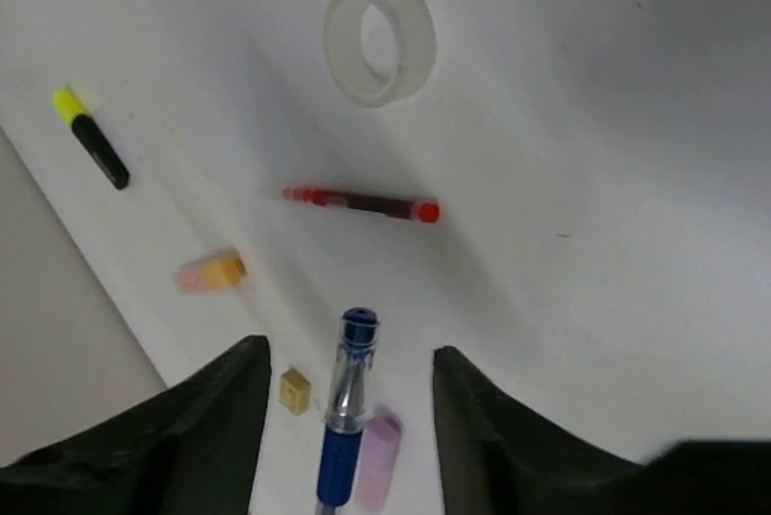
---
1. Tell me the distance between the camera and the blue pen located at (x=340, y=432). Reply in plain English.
The camera is separated from the blue pen located at (x=340, y=432) by 14.9 cm.
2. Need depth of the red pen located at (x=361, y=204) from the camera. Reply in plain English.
In this image, the depth of the red pen located at (x=361, y=204) is roughly 31.1 cm.
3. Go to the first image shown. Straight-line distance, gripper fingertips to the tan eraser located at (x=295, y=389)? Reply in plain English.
The separation between the fingertips and the tan eraser located at (x=295, y=389) measures 31.2 cm.
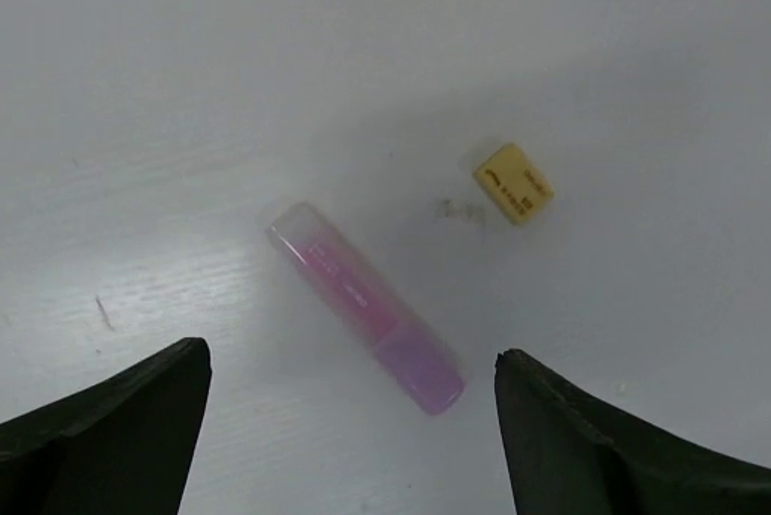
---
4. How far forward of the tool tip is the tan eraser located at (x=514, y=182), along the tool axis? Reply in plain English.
To be level with the tan eraser located at (x=514, y=182), the gripper must still advance 13.1 cm.
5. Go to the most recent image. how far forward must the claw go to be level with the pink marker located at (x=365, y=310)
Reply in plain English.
The axial distance from the jaws to the pink marker located at (x=365, y=310) is 9.1 cm.
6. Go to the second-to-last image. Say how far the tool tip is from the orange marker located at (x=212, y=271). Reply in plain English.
From the end effector fingertips to the orange marker located at (x=212, y=271) it is 33.0 cm.
